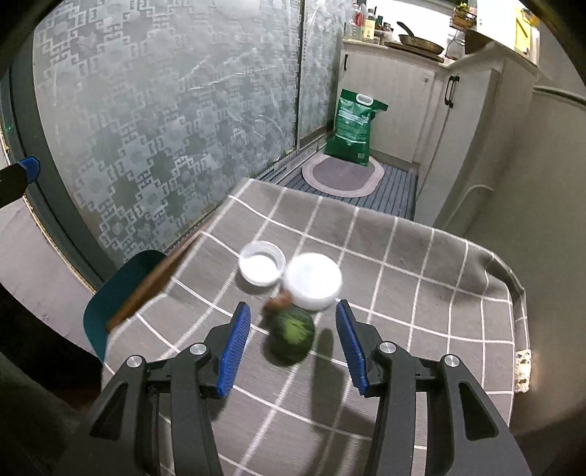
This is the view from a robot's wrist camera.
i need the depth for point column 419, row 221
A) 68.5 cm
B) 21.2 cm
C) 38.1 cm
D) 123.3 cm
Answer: A)
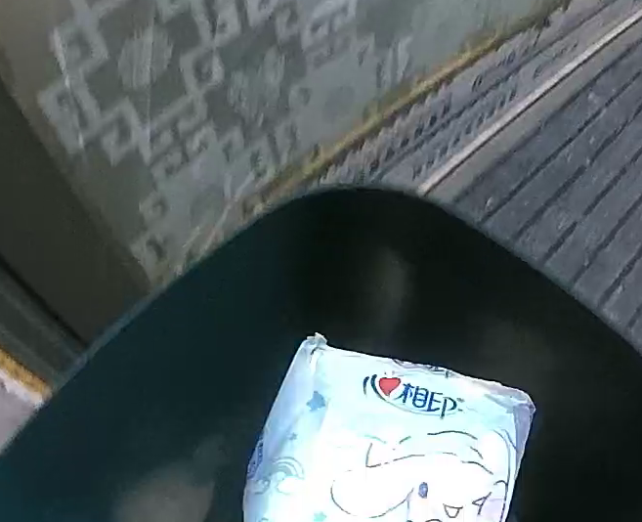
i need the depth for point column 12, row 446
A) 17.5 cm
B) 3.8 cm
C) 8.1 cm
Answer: A)
